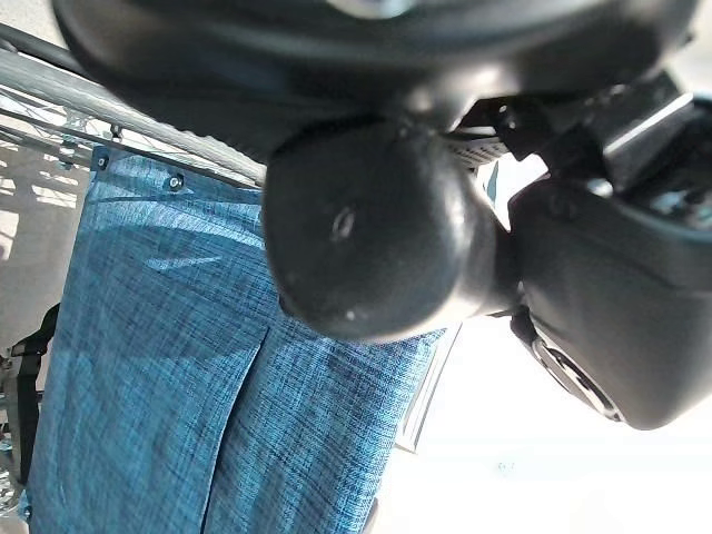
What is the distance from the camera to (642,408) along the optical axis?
72mm

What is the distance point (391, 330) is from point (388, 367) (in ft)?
0.429

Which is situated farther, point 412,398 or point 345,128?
point 412,398

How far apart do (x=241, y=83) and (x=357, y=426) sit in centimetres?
17.0

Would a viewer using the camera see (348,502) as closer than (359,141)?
No

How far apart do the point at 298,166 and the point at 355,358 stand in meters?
0.149

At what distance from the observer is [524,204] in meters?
0.070

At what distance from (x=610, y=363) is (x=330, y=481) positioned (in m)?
0.156

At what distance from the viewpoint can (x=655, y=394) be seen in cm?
6.8

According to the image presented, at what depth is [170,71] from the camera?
0.145 ft

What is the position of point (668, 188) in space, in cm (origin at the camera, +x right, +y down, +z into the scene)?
(4.6, -1.4, 5.3)

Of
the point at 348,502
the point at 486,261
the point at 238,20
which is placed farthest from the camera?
the point at 348,502

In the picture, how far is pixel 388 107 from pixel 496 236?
0.108ft

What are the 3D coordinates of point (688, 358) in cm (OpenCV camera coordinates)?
(5.7, 1.5, 6.0)

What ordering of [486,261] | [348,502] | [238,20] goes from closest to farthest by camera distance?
[238,20], [486,261], [348,502]

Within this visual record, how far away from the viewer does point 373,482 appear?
0.172 metres

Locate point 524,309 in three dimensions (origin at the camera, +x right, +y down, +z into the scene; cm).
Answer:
(3.9, 0.8, 8.7)

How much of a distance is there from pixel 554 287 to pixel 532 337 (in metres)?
0.028

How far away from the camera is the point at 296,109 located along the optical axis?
5.1 cm

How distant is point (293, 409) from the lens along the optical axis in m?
0.193

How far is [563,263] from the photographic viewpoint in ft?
0.213

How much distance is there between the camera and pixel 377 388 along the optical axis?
180mm

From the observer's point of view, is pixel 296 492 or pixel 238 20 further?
pixel 296 492
